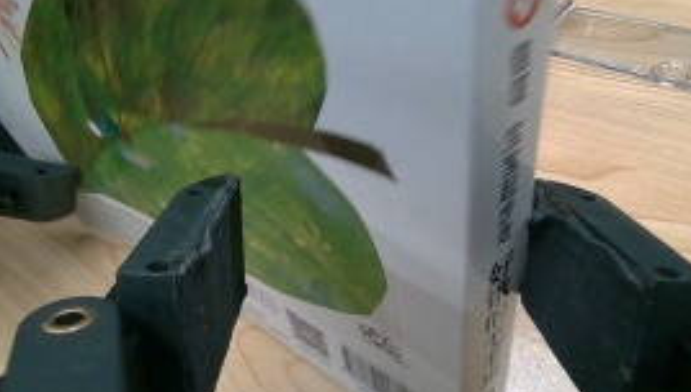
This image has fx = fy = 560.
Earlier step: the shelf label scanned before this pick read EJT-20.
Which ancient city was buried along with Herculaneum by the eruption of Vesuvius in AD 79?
Pompeii
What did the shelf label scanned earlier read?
EJT-20
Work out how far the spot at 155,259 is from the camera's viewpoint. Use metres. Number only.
0.075
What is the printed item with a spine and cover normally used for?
It is normally used for reading.
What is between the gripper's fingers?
A white book
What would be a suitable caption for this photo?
A white book with a painted green leaf stands on a wooden surface between dark gripper fingers.
